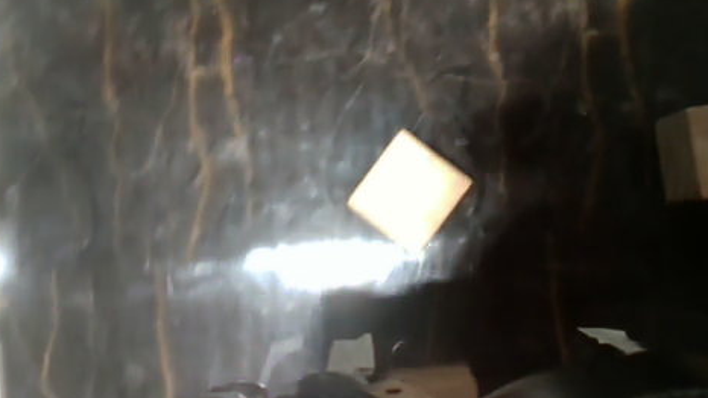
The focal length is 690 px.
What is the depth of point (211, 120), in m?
0.262
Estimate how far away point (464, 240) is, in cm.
25.4
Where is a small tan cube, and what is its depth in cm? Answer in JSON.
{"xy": [412, 189], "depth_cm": 22.6}
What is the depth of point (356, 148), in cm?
25.8
